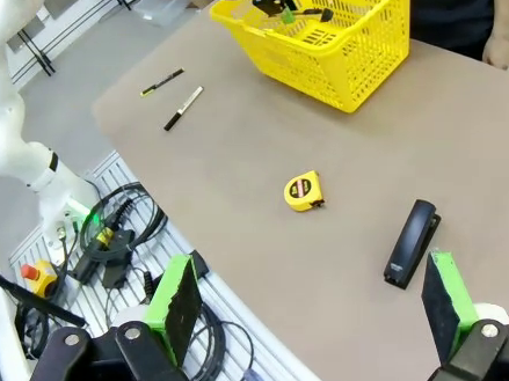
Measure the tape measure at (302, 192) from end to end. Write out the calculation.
Real size ≈ 6.2 cm
Endpoints: (284, 198), (321, 187)
Size in the image = √((321 - 284)² + (198 - 187)²) = 39 px
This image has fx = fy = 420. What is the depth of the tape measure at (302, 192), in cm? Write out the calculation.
Distance = focal length · real size / size in the image = 420 · 6.2 / 39 = 66.8 cm
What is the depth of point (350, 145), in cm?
72.2
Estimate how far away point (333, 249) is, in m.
0.604
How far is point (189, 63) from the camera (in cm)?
108.0
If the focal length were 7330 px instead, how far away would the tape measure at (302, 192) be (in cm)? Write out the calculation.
Distance = focal length · real size / size in the image = 7330 · 6.2 / 39 = 1165.3 cm
